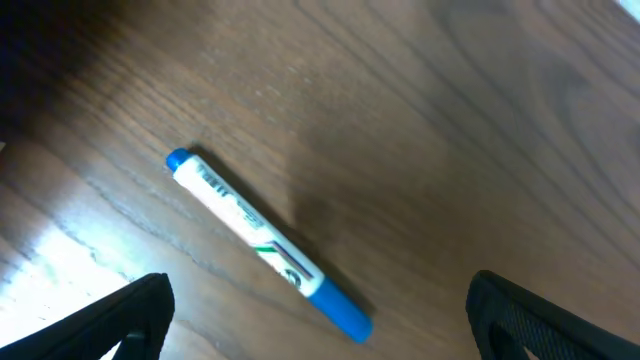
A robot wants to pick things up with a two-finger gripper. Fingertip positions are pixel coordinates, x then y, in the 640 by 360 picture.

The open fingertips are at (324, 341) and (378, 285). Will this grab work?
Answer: No

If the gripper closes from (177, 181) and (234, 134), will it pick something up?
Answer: No

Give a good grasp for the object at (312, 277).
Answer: [[251, 275], [300, 222]]

